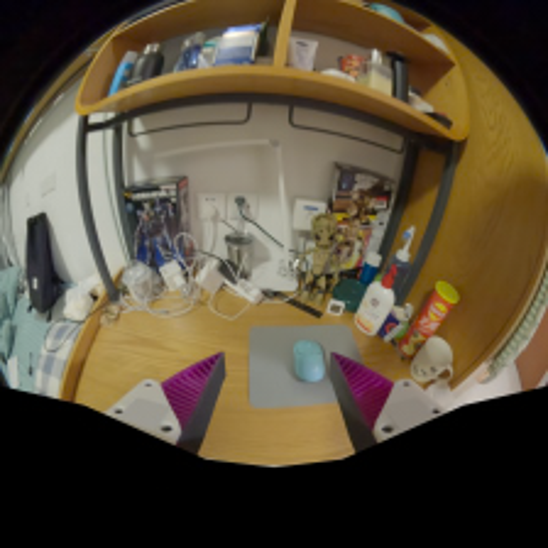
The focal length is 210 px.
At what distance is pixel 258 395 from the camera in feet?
1.227

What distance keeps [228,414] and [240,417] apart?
0.078 feet

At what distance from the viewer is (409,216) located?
0.546 m

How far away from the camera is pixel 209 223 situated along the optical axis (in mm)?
632

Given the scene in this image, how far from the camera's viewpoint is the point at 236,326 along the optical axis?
1.690 ft

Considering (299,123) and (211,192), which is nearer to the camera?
(299,123)

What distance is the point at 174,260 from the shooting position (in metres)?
0.607

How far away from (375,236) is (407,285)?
18.0cm

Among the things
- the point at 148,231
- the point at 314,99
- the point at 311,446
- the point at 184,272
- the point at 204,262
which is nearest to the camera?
the point at 311,446

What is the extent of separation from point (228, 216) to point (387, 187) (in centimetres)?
47.6

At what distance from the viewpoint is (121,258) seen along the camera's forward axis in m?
0.646

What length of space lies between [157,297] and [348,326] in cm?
54.5

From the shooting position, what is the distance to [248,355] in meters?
0.451

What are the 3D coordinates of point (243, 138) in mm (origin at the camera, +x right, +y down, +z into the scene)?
(-83, -362, 488)

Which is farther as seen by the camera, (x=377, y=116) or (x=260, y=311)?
(x=260, y=311)

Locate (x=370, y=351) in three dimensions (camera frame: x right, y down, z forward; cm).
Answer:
(24.1, 19.5, 47.4)

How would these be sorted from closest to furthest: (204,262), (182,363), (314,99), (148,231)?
(314,99)
(182,363)
(148,231)
(204,262)

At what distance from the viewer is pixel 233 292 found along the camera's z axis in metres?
0.614

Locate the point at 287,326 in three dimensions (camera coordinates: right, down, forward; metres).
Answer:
(0.033, 0.134, 0.529)

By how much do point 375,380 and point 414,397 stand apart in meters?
0.032

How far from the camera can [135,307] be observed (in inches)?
20.38

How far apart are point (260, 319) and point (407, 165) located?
62.1 cm

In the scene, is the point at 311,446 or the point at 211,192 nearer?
the point at 311,446
